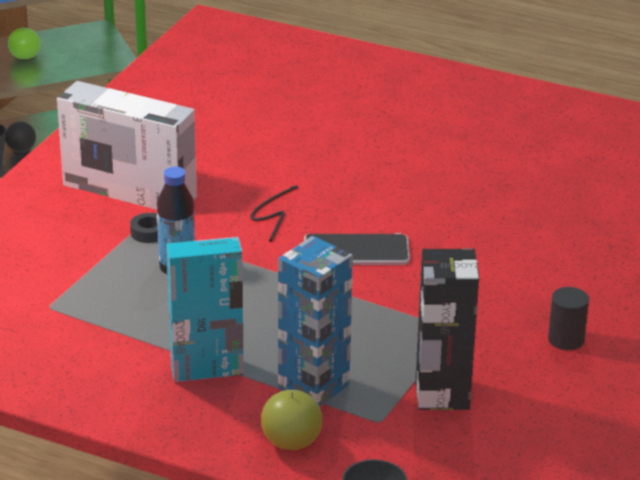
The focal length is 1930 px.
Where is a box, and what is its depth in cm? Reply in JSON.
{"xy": [314, 319], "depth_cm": 246.0}
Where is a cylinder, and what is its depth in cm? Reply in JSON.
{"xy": [568, 318], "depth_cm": 262.2}
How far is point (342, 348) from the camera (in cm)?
253.0
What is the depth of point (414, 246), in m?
2.861
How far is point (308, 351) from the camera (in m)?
2.496
